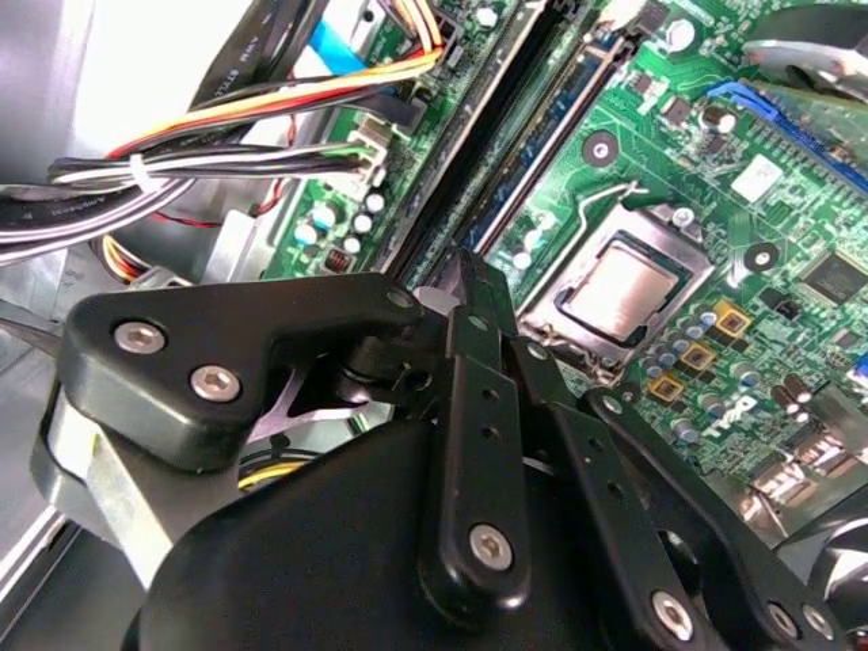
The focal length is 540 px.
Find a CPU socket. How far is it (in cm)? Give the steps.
Position in the image: (616, 288)
Edges: (558, 349), (670, 227)
Span in the image = √((670 - 558)² + (349 - 227)²) = 166 px
Actual span ≈ 6.2 cm
Depth = focal length × actual span / span in the image = 540 × 6.2 / 166 = 20.2 cm
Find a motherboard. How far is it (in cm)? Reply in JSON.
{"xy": [665, 193], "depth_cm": 18.5}
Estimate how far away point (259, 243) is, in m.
0.209
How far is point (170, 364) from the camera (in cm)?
7.4
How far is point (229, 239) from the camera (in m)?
0.204
